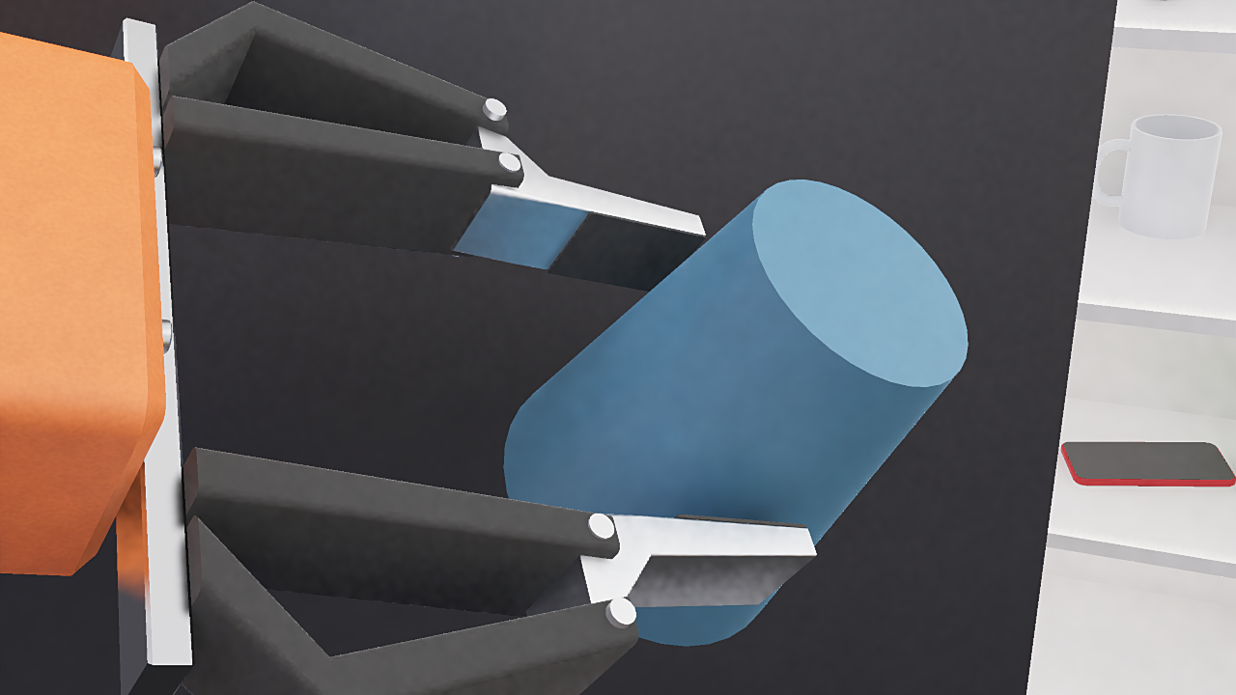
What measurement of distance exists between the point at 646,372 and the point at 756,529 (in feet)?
0.120

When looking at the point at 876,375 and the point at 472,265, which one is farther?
the point at 472,265

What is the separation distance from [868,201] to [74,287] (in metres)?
0.383

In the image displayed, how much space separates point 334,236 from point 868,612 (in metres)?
0.417

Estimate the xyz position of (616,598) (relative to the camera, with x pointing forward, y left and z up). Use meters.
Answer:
(0.212, 0.000, -0.039)

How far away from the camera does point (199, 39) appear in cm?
24.4

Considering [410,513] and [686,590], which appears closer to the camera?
[410,513]

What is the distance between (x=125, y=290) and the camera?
18.8 centimetres

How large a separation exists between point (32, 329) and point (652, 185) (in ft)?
1.082

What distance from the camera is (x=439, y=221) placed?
26.8cm

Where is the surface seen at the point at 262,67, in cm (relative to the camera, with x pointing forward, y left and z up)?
(26.0, 6.7, 5.3)

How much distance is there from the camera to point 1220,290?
121.4cm

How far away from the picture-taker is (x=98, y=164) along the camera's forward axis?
0.199 m

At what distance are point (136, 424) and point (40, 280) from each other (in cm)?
2.3

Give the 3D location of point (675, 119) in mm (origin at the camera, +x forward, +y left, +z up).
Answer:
(482, -20, 80)

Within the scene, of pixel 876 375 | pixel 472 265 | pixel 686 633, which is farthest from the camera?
pixel 472 265

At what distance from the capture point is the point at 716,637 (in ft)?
0.941

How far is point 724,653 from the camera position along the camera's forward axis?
0.597 m

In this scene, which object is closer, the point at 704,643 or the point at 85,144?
the point at 85,144

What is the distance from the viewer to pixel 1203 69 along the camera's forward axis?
1.344 m

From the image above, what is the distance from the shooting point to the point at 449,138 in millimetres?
275

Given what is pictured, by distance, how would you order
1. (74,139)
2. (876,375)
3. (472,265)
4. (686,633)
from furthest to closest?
(472,265) → (686,633) → (876,375) → (74,139)

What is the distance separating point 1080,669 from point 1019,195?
1084mm
